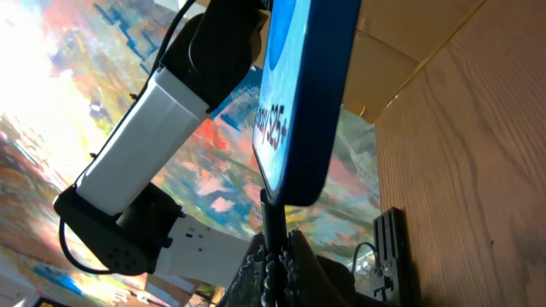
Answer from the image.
Input: Quick one: depth of the surface at [244, 294]?
Output: 0.061 m
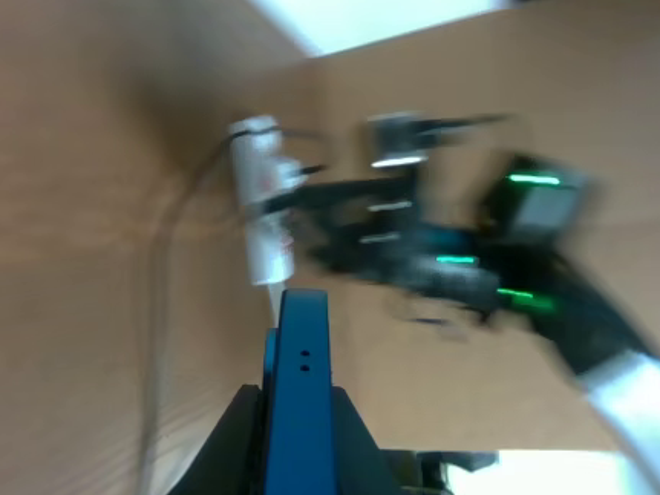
Input: Quick one: depth of the surface at [317, 95]?
Output: 1.009 m
